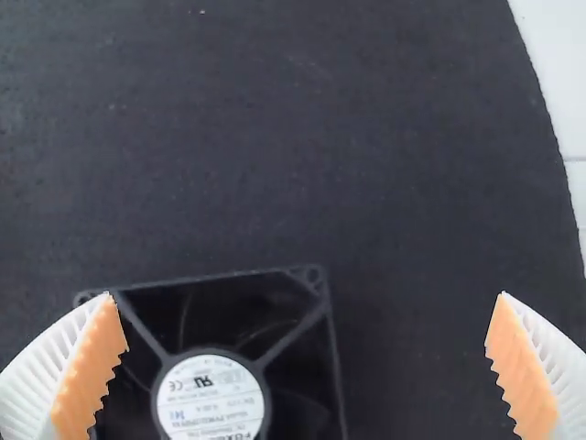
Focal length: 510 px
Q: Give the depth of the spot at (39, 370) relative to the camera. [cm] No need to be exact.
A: around 10 cm
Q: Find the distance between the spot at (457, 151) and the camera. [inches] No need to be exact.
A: around 10 in
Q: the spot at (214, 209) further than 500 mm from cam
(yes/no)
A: no
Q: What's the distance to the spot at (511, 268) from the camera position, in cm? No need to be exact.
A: around 23 cm
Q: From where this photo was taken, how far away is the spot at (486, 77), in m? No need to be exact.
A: around 0.26 m
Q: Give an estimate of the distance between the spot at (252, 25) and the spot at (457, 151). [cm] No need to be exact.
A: around 13 cm
